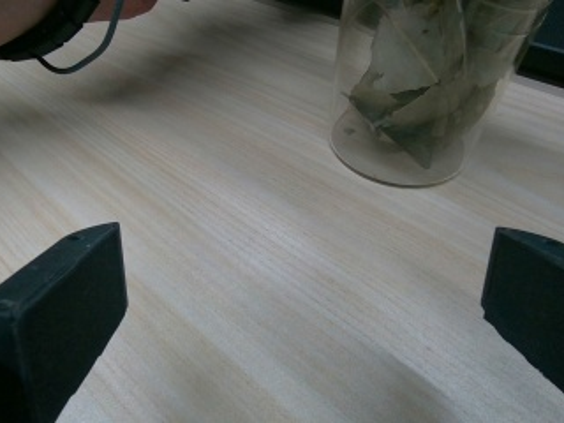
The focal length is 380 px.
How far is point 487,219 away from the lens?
0.152m

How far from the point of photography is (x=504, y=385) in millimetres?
112

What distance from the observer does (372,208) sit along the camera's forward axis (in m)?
0.155

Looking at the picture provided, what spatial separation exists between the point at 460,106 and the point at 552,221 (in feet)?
0.199

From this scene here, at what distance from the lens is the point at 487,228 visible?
0.149 meters

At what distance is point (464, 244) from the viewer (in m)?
0.144

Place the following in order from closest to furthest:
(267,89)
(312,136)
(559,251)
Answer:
(559,251)
(312,136)
(267,89)

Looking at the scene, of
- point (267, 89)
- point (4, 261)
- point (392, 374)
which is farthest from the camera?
point (267, 89)

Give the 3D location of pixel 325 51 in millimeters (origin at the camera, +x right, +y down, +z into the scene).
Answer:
(26, -98, 236)

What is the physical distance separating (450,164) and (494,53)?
0.152 ft

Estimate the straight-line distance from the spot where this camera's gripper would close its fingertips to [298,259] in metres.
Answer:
0.028

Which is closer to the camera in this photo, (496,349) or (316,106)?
(496,349)

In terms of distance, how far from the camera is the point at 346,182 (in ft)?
0.539

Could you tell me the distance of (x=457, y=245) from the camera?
143mm

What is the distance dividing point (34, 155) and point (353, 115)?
0.146 metres

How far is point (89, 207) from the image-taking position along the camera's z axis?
0.154 m

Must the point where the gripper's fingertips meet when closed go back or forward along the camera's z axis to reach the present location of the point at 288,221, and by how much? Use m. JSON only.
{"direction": "forward", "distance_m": 0.038}

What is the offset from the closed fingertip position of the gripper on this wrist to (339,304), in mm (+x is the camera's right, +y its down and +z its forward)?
(14, 24, 15)

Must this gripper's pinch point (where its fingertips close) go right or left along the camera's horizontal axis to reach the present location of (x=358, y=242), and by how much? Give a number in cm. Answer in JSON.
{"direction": "right", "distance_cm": 2.4}

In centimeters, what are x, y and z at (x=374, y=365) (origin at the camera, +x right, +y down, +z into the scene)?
(2.7, 4.6, 11.5)

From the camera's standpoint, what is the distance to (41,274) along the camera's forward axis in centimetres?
5.9

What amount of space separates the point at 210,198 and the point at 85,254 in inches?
3.63

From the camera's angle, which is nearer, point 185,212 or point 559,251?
point 559,251

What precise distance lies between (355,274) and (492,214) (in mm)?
64

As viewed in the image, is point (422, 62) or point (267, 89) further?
point (267, 89)

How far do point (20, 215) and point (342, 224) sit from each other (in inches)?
5.11

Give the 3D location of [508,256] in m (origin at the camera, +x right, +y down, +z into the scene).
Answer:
(0.049, 0.010, 0.085)
